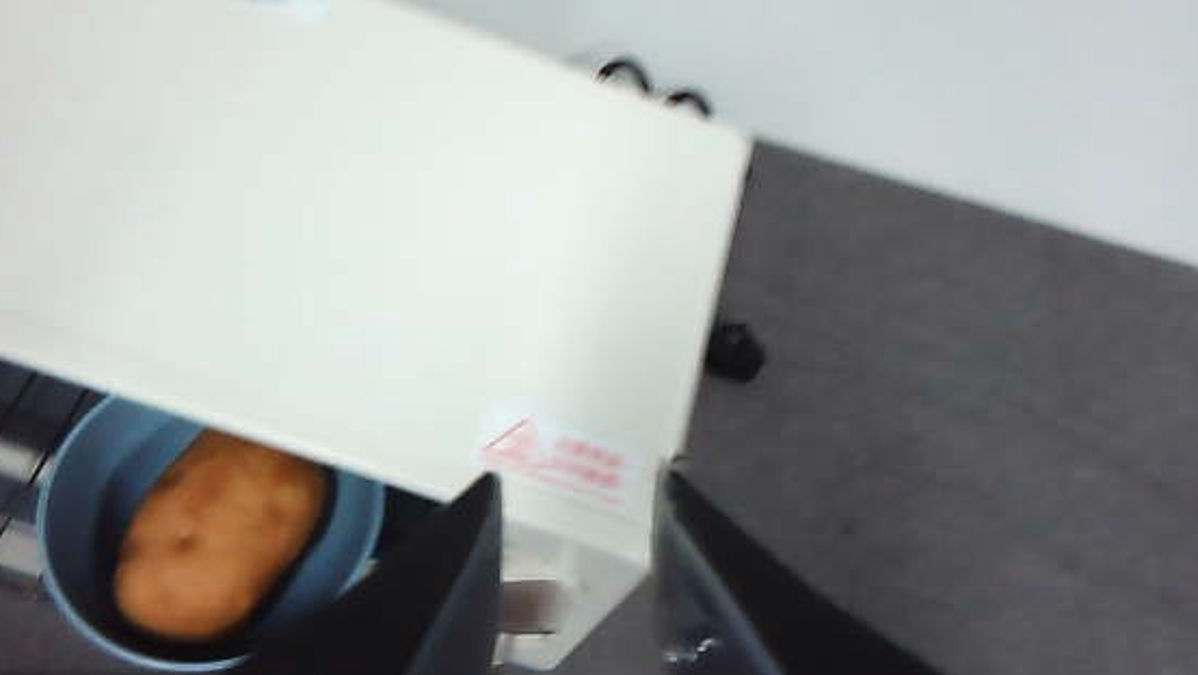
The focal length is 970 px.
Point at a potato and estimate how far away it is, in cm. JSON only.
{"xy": [210, 537], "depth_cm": 35.5}
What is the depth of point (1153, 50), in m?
0.607
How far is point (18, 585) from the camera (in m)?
0.457
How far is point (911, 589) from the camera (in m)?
0.565
